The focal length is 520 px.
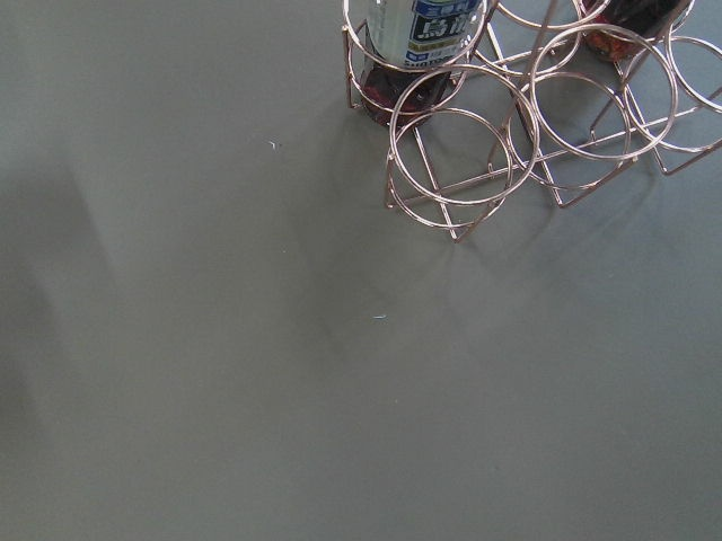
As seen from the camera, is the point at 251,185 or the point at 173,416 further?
the point at 251,185

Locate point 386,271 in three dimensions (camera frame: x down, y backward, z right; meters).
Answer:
(-0.002, -0.406, 0.019)

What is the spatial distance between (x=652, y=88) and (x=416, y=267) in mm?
245

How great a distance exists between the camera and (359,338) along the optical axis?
0.399 meters

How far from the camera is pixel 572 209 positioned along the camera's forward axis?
1.356 ft

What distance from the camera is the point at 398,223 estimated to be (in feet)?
1.350

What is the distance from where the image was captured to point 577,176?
41.8 centimetres

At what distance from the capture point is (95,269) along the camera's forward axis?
407 mm

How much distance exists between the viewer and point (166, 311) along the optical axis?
40.2cm

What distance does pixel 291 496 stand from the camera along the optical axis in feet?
1.254

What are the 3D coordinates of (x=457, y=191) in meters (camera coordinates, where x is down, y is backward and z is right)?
(-0.065, -0.416, 0.076)

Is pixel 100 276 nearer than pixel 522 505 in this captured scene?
No

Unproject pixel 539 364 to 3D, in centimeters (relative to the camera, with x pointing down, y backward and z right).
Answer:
(6.9, -39.6, 13.4)

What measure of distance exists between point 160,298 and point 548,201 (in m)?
0.312

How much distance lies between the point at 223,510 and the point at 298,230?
0.702 feet

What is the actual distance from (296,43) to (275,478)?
34.4 cm

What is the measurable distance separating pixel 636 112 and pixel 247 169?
317 mm

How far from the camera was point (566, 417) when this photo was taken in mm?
390

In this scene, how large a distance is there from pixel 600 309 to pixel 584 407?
0.075 m

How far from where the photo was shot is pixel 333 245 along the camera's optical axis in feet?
1.342
